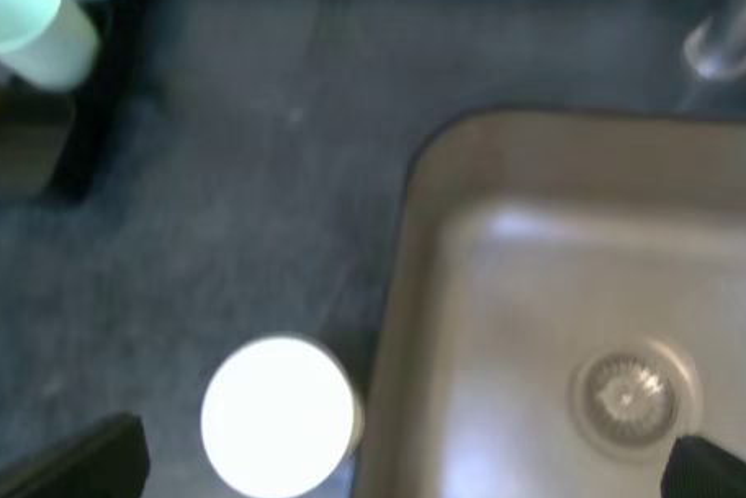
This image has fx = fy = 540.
How far should you strafe to line up with the white cup? (in m) Answer in a sentence.
=> Laterally, the white cup lies away from the gripper tips by 0.062 meters to the left.
Is the white cup beyond where the jaws end up after a 0.28 meters advance along their pointing direction?
=> no
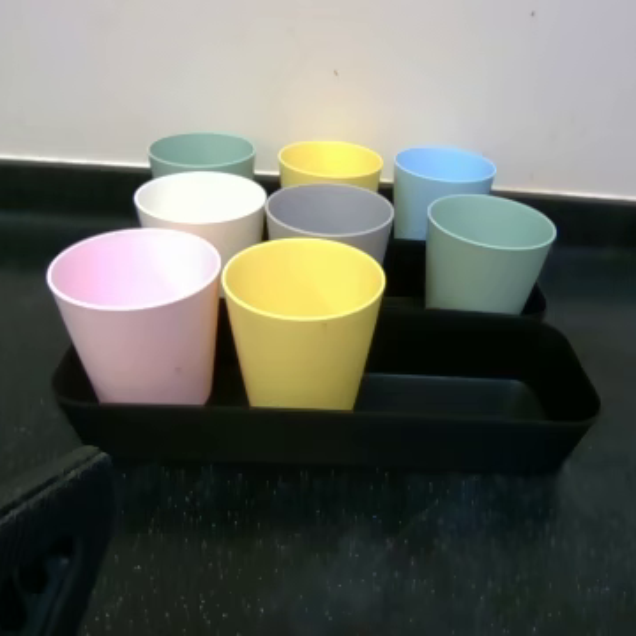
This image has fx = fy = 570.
How far should you strafe to line up with the black tray at pixel (334, 430)? (in m) Answer in a sentence.
=> Laterally, the black tray at pixel (334, 430) lies away from the gripper tips by 0.020 meters to the left.
Is the black tray at pixel (334, 430) beyond where the jaws end up after a 0.1 meters advance along their pointing direction?
=> yes
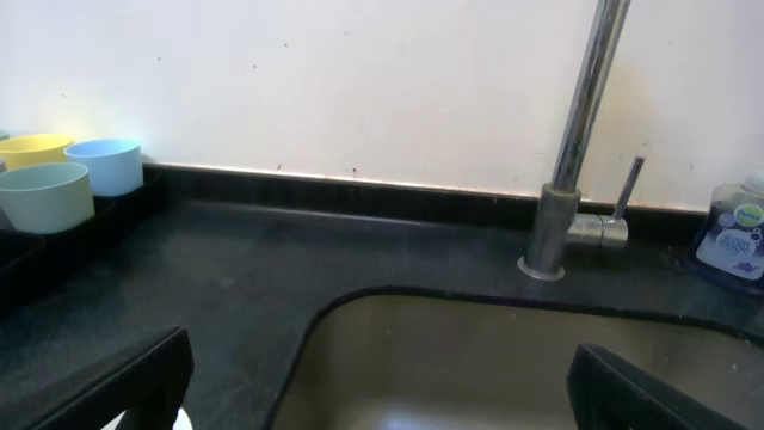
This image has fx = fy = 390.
How far should you strafe to line up with the tap? (in m) Answer in a sentence.
=> Laterally, the tap lies away from the gripper tips by 0.172 meters to the right.
Is the tap beyond where the jaws end up after a 0.2 meters advance along their pointing direction?
=> yes
